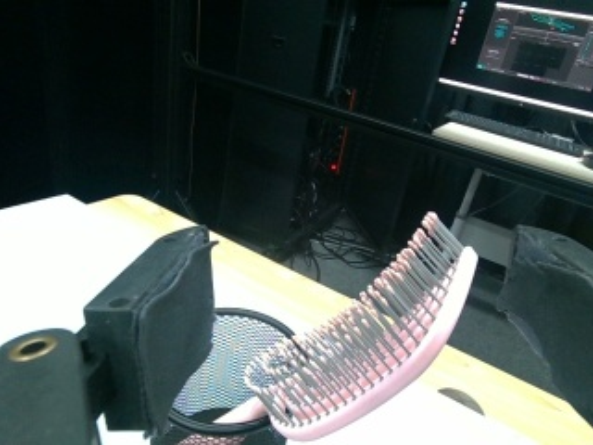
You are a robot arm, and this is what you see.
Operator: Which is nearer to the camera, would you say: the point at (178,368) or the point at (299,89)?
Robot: The point at (178,368).
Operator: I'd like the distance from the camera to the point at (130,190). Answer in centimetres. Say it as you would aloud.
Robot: One hundred fifty-two centimetres.
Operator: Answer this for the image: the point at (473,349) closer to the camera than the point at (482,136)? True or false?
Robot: False.
